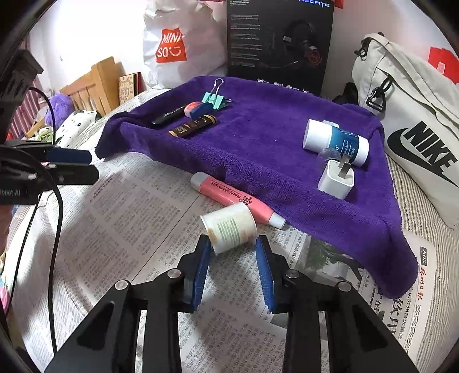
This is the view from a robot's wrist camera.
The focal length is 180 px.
- quick one: in the image, would the small white bottle @ (229, 227) go down or up to get to the purple towel @ (258, 149)?
- up
- Horizontal direction for moving the small white bottle @ (229, 227) to the white-and-blue bottle @ (334, 141)? (left/right)
- right
- The purple towel @ (258, 149) is fixed in place. Closer to the camera or farther from it: which way does the small white bottle @ (229, 227) have to go to reach it?
- farther
- Vertically in the frame, which direction is the white-and-blue bottle @ (334, 141) from the pink highlighter @ (235, 199): down or up?
- up
